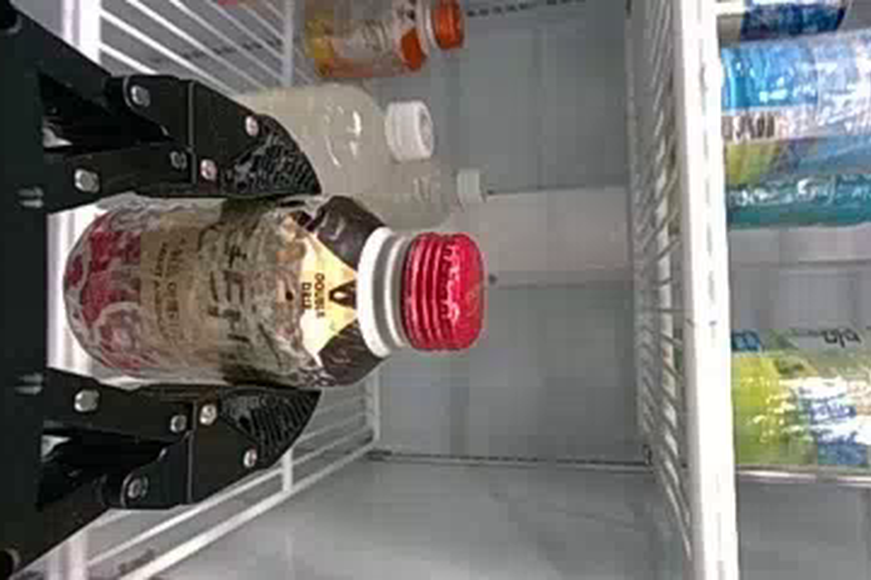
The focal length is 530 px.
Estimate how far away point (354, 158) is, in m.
0.28
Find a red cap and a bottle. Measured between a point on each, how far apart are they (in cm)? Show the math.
Red cap: at (441, 291), depth ≈ 16.1 cm
Bottle: at (260, 293), depth ≈ 15.7 cm
Offset across the image ≈ 5.4 cm
Depth offset = 16.1 − 15.7 = 0.4 cm
Distance = √(offset across the image² + depth offset²) = √(5.4² + 0.4²) = 5.4 cm
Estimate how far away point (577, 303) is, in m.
0.54
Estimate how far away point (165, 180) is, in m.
0.12
